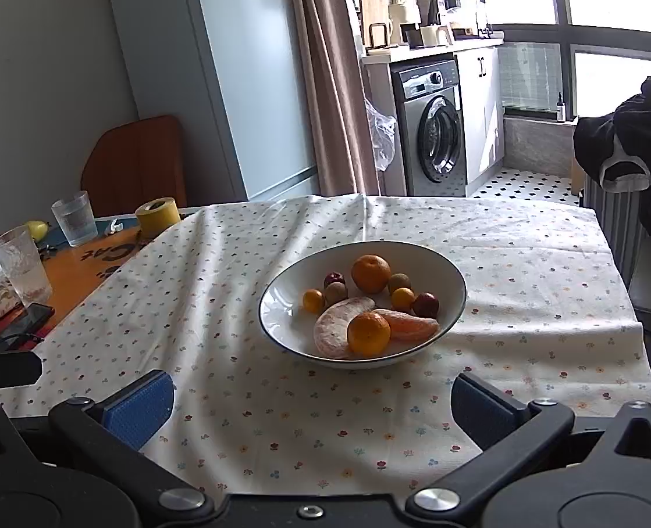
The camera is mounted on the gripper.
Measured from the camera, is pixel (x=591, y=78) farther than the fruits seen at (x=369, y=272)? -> yep
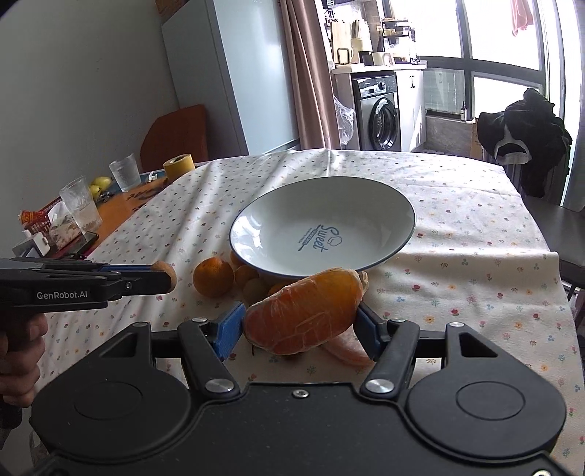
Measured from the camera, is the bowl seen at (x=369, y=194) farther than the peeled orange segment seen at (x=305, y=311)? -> yep
